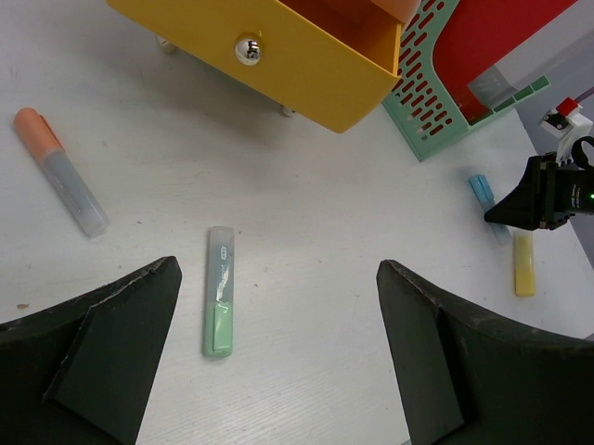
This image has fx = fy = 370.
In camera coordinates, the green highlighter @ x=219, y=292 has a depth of 32.2cm.
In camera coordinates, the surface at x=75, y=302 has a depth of 9.7cm.
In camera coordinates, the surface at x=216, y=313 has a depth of 31.3cm.
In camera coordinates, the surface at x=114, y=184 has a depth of 32.6cm.
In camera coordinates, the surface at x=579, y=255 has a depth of 65.9cm.
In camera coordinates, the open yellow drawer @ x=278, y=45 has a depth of 26.9cm.
